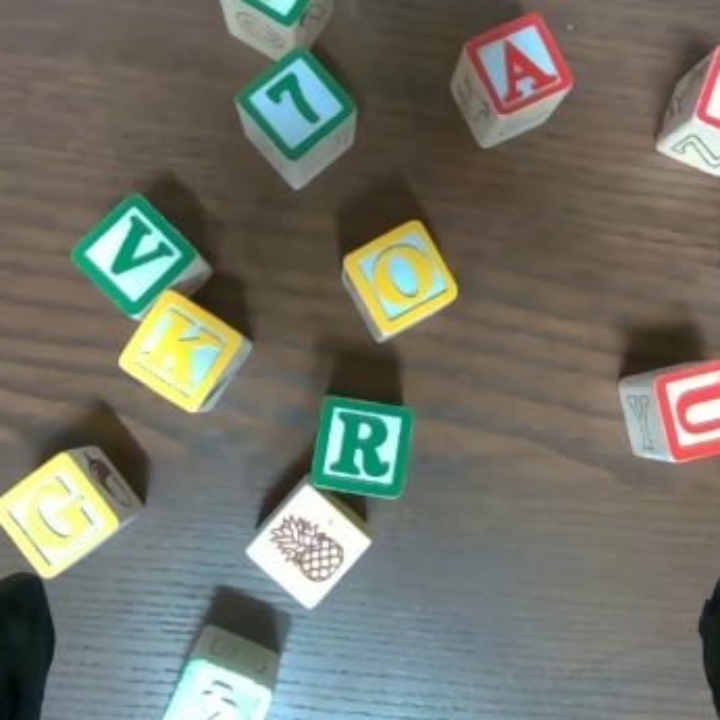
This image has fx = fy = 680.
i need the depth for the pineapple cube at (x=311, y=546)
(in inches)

8.6 in

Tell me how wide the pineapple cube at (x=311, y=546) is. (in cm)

3.0 cm

